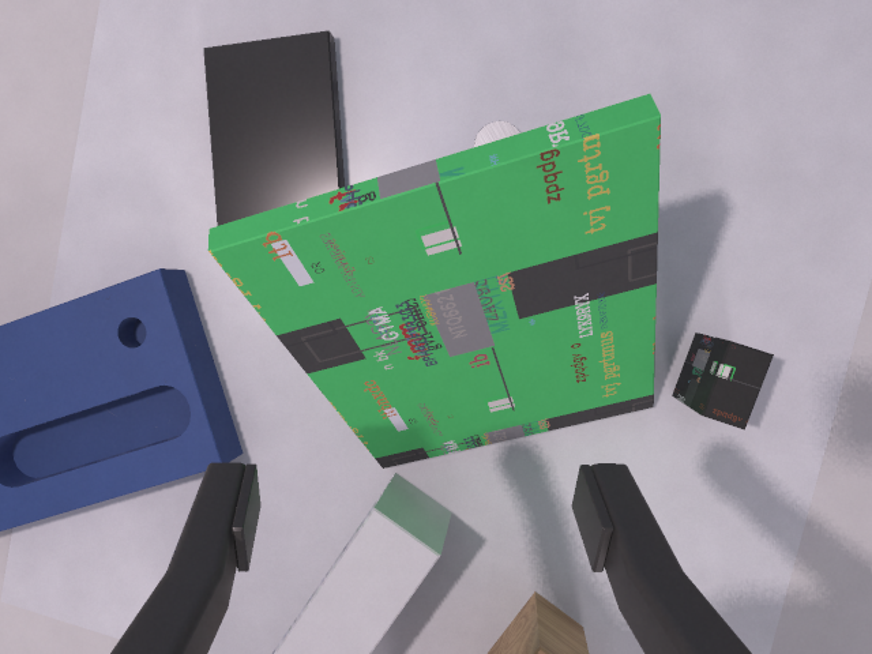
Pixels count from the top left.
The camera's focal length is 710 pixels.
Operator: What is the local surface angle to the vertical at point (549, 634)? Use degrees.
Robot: 0 deg.
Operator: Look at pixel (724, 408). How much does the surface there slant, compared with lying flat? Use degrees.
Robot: 0 deg.
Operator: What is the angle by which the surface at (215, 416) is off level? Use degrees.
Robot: 90 deg.
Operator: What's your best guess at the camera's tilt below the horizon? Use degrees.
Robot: 83 deg.
